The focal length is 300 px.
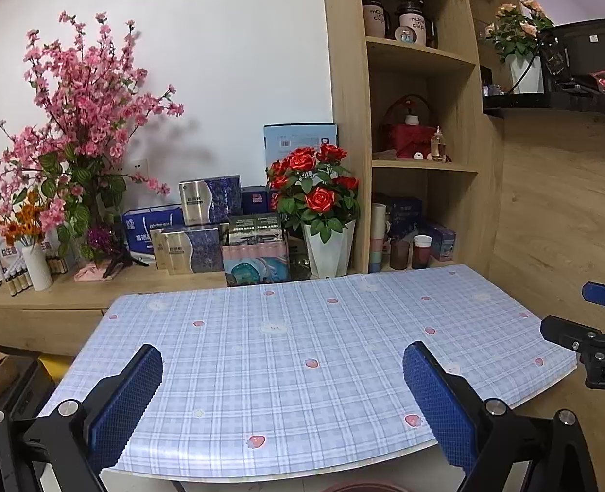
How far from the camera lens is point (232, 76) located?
40.24 inches

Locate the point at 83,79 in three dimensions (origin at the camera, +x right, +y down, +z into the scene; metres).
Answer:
(-0.759, -0.609, 0.728)

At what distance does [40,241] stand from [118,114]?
0.636 meters

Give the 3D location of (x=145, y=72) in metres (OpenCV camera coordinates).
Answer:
(-0.620, -0.719, 0.943)

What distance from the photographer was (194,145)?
1.092m

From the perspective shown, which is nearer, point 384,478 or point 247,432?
point 247,432

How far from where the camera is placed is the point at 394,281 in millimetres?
899

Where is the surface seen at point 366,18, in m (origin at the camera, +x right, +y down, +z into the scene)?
(0.241, -0.803, 0.815)

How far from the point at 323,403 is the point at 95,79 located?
1297mm

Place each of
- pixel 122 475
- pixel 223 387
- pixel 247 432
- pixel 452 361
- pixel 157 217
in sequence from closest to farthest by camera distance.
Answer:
pixel 247 432
pixel 223 387
pixel 452 361
pixel 122 475
pixel 157 217

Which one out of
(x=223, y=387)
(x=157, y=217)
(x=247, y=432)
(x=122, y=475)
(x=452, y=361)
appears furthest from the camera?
(x=157, y=217)

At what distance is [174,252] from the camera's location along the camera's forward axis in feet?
3.314

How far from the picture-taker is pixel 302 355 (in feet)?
1.937

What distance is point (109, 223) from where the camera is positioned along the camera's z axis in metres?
1.030

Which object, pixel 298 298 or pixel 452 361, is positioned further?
pixel 298 298

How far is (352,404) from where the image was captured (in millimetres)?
459

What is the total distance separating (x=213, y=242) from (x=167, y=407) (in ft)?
2.144

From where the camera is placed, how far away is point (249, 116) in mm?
1086

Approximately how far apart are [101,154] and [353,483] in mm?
1212

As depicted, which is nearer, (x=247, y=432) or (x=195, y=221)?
(x=247, y=432)

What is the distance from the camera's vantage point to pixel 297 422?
425 millimetres

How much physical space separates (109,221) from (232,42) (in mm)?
882

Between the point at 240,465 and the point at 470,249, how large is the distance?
1.006 metres
